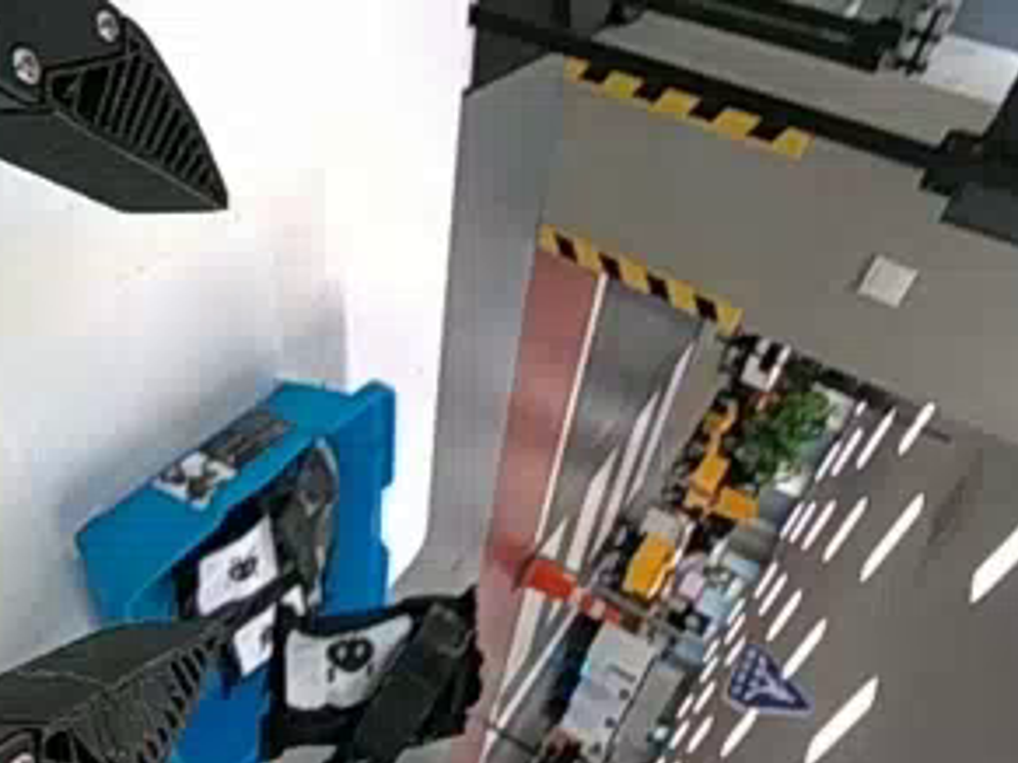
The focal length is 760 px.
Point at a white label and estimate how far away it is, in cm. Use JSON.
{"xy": [239, 568], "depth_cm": 52.4}
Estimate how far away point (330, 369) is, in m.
0.592
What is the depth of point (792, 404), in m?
10.282
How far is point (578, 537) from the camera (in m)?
6.439
